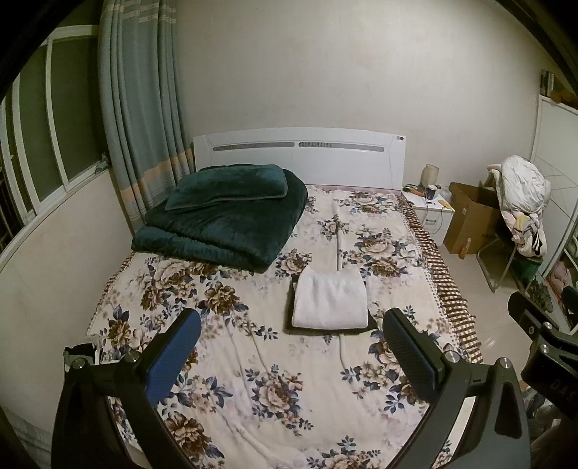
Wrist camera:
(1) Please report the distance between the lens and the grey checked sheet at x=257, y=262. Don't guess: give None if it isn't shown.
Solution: None
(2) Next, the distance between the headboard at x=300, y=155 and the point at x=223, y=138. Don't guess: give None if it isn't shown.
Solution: My estimate is 651 millimetres.
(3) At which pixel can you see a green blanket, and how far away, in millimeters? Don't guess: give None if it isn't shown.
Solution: x=224, y=220, 984 millimetres
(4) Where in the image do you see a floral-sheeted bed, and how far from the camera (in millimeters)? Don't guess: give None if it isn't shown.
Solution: x=275, y=361, 632 millimetres
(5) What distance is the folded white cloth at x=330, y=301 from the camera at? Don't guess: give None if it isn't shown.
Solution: Close to 712 millimetres.
